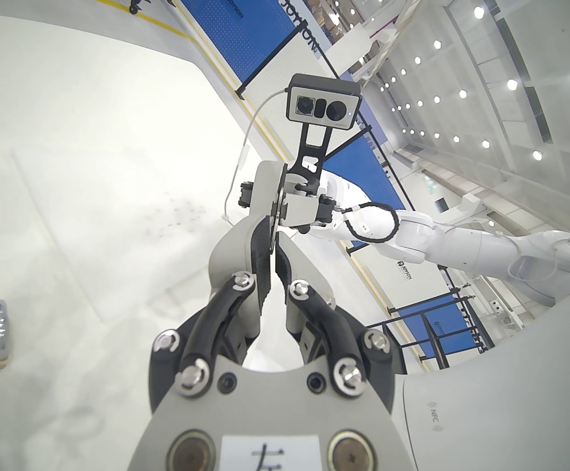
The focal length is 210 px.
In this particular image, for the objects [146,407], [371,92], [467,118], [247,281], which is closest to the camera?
[247,281]

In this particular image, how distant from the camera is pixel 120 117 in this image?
1.029 ft

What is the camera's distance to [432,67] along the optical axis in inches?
210.41

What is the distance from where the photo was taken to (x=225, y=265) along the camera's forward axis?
0.102 m

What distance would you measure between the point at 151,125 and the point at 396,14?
7.838 m

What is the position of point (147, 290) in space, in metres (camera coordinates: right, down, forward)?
(-0.153, 0.065, 0.247)

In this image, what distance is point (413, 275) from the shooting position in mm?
3673

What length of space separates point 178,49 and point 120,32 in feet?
2.350

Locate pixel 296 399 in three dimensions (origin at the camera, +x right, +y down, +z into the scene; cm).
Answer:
(0.6, 4.5, 5.7)

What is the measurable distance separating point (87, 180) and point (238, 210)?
0.879 feet

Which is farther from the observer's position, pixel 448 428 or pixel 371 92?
pixel 371 92

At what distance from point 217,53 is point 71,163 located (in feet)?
10.709

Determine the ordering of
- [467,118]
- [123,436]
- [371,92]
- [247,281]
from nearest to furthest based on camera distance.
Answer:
[247,281]
[123,436]
[467,118]
[371,92]

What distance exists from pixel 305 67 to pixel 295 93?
2.959 meters

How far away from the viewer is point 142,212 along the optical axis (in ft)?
0.925

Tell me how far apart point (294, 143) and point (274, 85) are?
0.744 metres

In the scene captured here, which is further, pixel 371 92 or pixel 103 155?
pixel 371 92

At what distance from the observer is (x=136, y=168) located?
302mm

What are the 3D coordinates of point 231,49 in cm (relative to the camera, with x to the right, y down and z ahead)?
(-55.8, -229.9, 251.9)

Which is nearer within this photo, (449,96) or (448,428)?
(448,428)

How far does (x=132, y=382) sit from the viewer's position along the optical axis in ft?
0.649

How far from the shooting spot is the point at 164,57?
0.483 meters

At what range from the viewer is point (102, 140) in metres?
0.275
